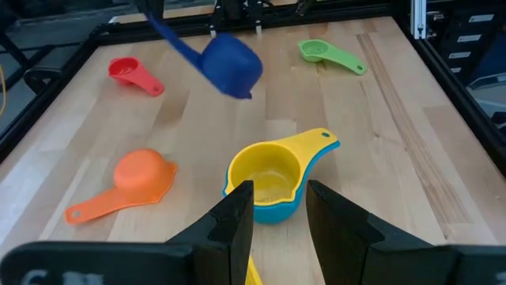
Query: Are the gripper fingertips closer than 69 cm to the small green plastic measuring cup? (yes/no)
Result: yes
